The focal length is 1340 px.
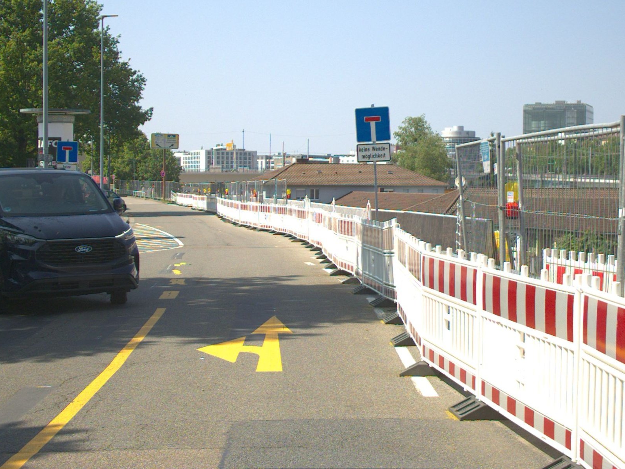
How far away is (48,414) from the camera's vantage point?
32.3ft

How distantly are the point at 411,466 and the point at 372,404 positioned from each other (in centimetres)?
230

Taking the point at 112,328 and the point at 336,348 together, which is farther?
the point at 112,328

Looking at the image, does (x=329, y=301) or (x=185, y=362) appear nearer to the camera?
(x=185, y=362)

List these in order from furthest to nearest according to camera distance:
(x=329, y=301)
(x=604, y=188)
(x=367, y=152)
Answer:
(x=367, y=152), (x=329, y=301), (x=604, y=188)

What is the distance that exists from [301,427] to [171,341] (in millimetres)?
5540

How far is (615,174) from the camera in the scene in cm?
888

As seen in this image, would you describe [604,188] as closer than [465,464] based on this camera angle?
No

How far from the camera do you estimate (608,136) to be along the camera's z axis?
8838 mm

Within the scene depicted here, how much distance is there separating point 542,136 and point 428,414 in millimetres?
2396

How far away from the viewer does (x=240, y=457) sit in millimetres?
8010

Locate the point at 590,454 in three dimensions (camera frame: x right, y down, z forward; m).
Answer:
(1.43, 1.12, 6.87)

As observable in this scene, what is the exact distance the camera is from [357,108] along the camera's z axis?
76.1 feet

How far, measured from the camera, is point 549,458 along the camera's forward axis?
792 centimetres

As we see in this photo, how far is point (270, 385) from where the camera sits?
36.2 feet

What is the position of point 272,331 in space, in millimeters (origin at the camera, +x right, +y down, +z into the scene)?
(-455, 1079, 15028)

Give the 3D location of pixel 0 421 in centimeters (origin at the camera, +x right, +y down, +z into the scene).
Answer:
(-220, 131, 948)

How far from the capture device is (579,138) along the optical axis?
31.3 feet

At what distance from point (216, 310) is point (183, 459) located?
9563 millimetres

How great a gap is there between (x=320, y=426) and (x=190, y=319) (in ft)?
25.0

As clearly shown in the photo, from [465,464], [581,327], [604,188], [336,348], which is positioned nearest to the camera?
[581,327]

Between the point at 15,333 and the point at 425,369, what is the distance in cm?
645

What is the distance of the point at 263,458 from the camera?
25.9 feet
